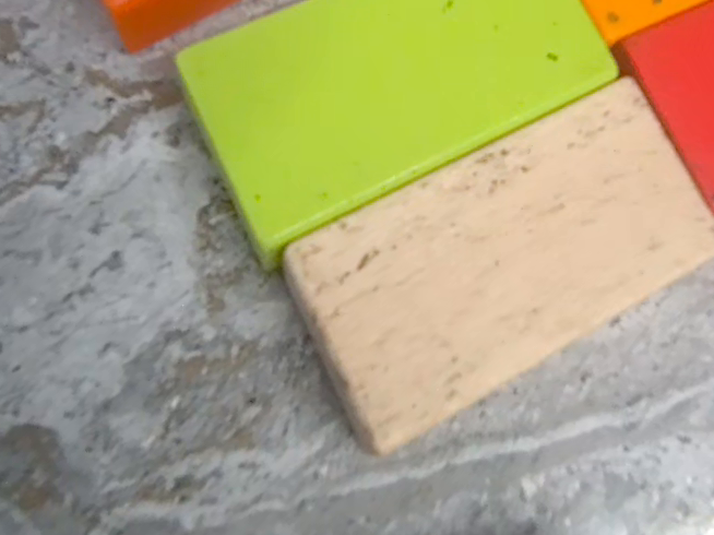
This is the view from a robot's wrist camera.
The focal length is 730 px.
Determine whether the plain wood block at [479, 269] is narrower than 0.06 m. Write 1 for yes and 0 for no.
1
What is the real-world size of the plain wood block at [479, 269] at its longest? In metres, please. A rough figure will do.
0.06 m
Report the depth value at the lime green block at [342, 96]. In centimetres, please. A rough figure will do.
10 cm
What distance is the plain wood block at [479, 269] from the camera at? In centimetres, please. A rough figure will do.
10 cm
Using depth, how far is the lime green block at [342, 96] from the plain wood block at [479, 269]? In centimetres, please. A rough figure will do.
3 cm
